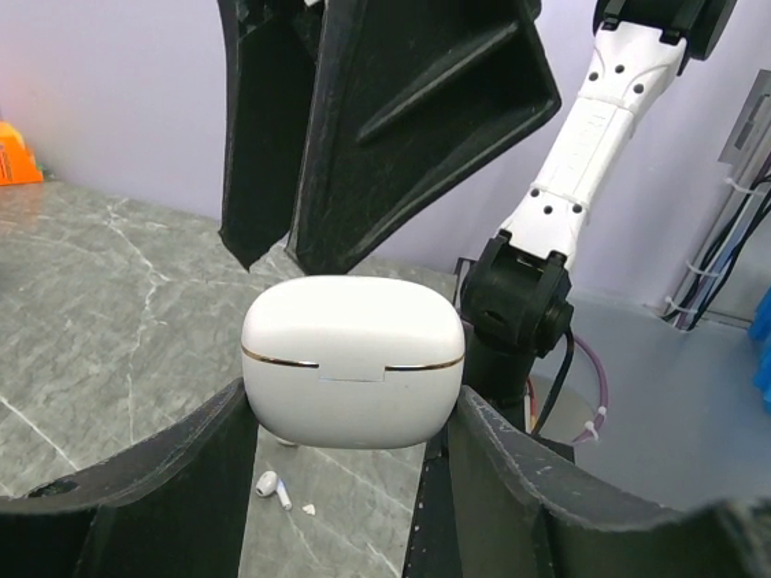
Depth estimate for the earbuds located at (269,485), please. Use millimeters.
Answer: 378 mm.
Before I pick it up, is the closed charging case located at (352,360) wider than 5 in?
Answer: No.
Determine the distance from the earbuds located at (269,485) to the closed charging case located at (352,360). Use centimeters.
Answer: 28.9 cm.
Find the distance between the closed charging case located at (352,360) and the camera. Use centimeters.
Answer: 11.8 cm.
